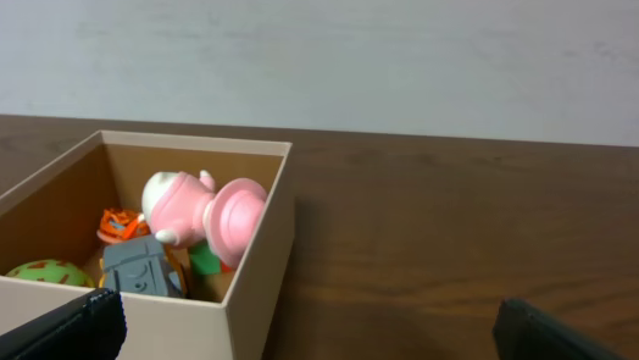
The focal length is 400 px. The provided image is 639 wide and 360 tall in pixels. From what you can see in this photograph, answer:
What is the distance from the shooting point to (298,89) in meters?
0.574

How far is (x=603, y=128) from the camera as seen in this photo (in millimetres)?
552

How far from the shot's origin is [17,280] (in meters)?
0.196

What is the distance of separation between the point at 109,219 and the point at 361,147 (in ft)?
1.108

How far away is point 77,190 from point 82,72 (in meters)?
0.366

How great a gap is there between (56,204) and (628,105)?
668 mm

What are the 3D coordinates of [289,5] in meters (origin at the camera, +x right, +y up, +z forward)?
(-0.040, 0.230, 0.518)

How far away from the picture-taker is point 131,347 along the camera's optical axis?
0.662 feet

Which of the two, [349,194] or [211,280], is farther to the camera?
[349,194]

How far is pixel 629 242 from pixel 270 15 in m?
0.482

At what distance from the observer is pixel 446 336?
0.964 feet

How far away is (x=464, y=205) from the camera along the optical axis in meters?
0.439

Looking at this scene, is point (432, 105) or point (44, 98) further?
point (44, 98)

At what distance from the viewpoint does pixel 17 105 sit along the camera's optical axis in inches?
25.36

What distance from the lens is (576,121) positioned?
551mm

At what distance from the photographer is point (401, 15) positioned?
509mm

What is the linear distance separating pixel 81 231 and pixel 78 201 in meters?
0.027

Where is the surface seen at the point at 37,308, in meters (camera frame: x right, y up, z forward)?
(-0.149, -0.068, 0.202)

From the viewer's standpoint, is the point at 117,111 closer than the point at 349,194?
No

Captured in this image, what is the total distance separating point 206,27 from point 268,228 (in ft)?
1.287

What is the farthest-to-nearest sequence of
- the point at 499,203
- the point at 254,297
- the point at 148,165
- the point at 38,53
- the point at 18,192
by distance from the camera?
the point at 38,53, the point at 499,203, the point at 148,165, the point at 18,192, the point at 254,297

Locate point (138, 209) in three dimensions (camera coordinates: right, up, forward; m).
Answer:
(-0.182, -0.029, 0.391)

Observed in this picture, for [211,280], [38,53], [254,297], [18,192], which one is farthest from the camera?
[38,53]
